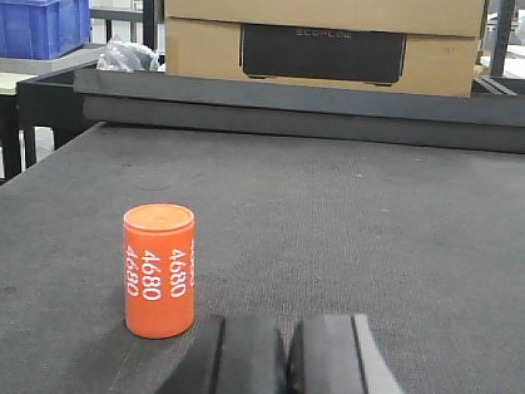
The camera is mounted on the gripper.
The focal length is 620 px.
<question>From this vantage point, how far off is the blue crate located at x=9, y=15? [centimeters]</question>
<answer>152.2 centimeters</answer>
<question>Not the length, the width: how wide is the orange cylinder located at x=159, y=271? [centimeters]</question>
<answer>4.4 centimeters</answer>
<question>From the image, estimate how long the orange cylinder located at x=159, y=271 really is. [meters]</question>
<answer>0.090 meters</answer>
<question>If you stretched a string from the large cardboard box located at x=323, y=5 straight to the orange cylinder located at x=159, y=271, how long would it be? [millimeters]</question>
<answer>606 millimeters</answer>
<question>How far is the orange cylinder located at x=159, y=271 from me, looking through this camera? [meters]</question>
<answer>0.402 meters</answer>
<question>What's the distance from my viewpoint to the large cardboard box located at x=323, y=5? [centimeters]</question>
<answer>90.0 centimeters</answer>
